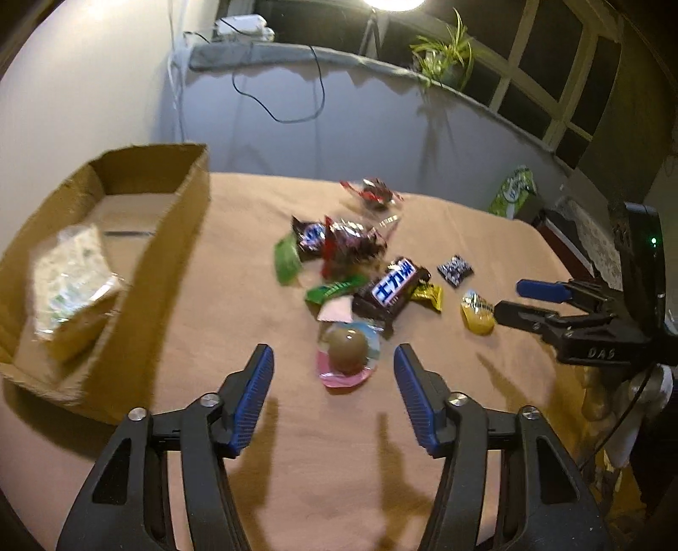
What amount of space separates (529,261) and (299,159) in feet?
2.069

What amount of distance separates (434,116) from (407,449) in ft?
2.629

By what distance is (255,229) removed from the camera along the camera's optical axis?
238 mm

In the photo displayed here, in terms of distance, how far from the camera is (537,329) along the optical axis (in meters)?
0.132

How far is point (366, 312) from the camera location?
0.193 meters

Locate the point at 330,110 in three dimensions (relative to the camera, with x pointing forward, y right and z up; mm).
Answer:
(583, -12, 452)

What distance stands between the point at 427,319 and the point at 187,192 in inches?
8.80

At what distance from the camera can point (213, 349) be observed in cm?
15.3

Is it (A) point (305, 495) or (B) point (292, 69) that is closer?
(A) point (305, 495)

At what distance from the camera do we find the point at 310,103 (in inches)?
22.08

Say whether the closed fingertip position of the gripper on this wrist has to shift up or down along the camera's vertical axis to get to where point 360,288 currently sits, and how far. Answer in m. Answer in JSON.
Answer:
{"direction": "up", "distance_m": 0.029}

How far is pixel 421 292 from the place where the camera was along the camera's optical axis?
0.726ft

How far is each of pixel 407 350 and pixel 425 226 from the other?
0.798 ft

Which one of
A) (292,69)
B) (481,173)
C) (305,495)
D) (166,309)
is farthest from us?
(481,173)

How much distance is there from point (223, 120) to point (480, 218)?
0.651m

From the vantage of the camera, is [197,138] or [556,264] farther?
[197,138]

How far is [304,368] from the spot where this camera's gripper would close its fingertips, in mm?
42

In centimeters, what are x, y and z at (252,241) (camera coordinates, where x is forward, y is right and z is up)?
(22.7, -7.4, 3.6)

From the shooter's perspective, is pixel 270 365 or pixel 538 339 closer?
pixel 270 365

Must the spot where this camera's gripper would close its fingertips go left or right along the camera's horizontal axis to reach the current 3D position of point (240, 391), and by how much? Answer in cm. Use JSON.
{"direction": "left", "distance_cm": 3.2}

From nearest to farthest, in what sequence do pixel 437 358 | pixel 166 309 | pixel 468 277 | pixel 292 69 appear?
1. pixel 166 309
2. pixel 437 358
3. pixel 468 277
4. pixel 292 69

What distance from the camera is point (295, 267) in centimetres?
20.2

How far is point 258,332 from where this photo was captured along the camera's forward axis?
0.170 meters

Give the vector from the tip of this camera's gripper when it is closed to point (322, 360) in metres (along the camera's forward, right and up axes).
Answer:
(0.033, -0.008, -0.017)

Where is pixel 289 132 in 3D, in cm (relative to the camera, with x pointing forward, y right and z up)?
(61.8, -12.3, 40.2)

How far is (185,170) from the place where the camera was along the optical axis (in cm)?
23.1

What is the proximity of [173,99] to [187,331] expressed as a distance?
65.7 centimetres
